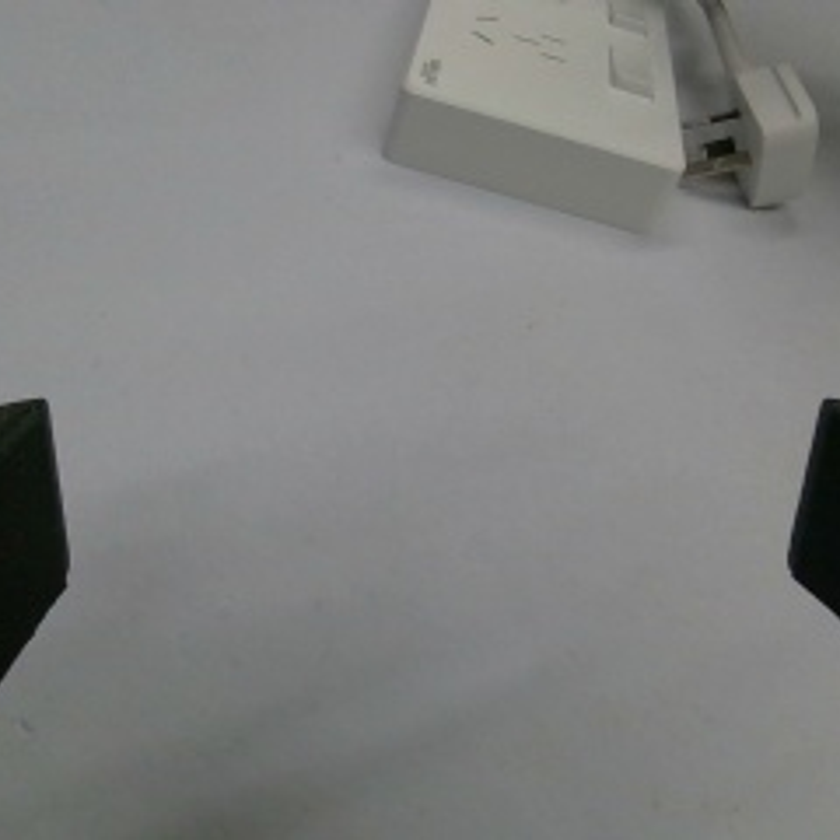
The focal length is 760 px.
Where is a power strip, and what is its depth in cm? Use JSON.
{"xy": [540, 117], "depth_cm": 22.2}
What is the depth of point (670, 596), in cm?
16.3
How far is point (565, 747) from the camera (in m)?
0.139
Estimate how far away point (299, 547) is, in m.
0.151
